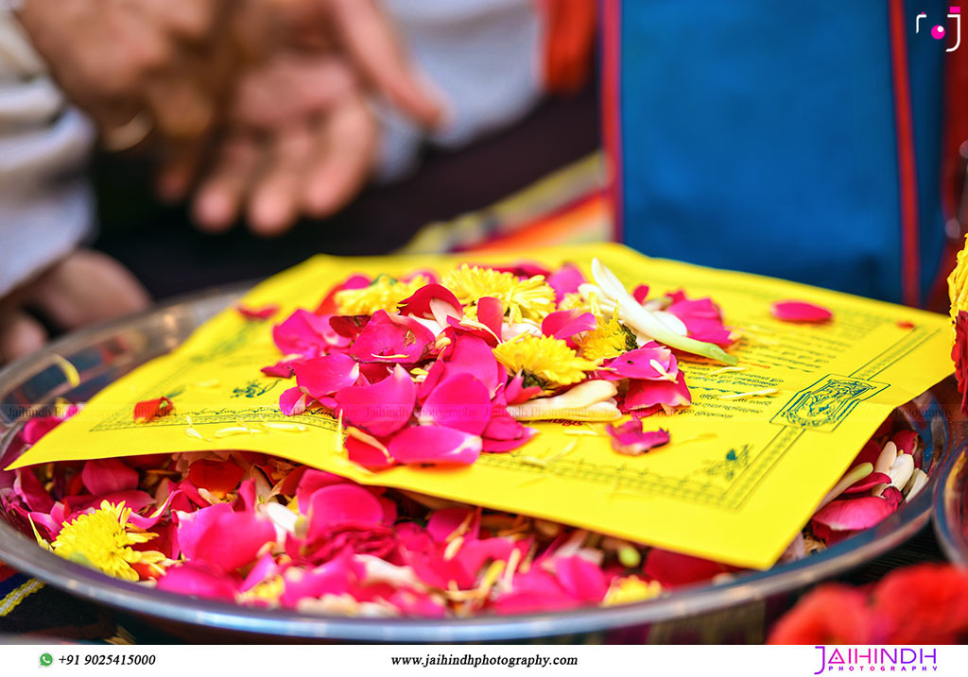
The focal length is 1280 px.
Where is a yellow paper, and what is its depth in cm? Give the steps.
Position in the image: (570, 467)
Edge pixels: (42, 440), (950, 372)
Apparent size = √((950 - 42)² + (440 - 372)²) = 911 px
Physical size ≈ 30.9 cm
Depth = focal length × physical size / apparent size = 1280 × 30.9 / 911 = 43.4 cm
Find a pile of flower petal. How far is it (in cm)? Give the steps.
Position in the image: (489, 361)
Edge pixels: (265, 372), (729, 342)
Apparent size = √((729 - 265)² + (372 - 342)²) = 465 px
Physical size ≈ 16.1 cm
Depth = focal length × physical size / apparent size = 1280 × 16.1 / 465 = 44.3 cm
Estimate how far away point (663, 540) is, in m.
0.376
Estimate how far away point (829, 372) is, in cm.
46.2
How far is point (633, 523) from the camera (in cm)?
38.3
